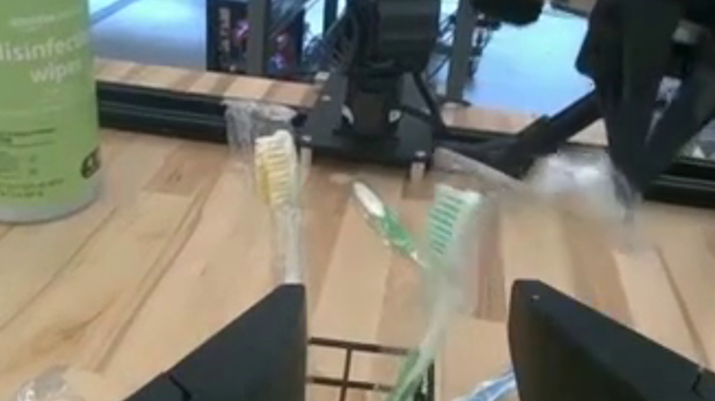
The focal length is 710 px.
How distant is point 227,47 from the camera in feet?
8.361

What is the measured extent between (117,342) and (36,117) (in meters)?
0.185

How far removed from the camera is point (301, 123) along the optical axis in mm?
719

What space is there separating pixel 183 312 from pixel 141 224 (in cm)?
11.8

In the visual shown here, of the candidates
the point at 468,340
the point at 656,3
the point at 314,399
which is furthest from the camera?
the point at 468,340

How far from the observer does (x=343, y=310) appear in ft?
1.619

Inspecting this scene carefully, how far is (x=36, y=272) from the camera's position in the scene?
1.633ft

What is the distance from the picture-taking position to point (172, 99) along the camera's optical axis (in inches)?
29.56

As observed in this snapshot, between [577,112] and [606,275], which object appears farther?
[577,112]

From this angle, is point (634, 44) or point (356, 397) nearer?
point (634, 44)

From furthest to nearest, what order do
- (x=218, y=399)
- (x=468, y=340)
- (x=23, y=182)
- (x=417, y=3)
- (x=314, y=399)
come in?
1. (x=417, y=3)
2. (x=23, y=182)
3. (x=468, y=340)
4. (x=314, y=399)
5. (x=218, y=399)

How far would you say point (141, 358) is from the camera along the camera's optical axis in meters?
0.435

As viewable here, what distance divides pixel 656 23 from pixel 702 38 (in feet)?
0.070

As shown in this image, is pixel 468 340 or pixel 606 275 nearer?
pixel 468 340

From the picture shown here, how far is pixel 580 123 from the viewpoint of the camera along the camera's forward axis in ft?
2.153

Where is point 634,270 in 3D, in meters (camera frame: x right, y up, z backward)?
(0.221, -0.056, -0.568)

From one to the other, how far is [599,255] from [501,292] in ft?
0.360

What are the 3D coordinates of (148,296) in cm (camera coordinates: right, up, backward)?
(-14.4, -6.6, -48.7)

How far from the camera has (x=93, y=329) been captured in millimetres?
453

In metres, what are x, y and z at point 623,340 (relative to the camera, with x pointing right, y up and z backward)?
(0.032, -0.017, -0.085)

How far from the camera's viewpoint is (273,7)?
2123 millimetres

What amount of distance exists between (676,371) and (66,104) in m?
0.524

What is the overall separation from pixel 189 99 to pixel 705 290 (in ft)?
1.705
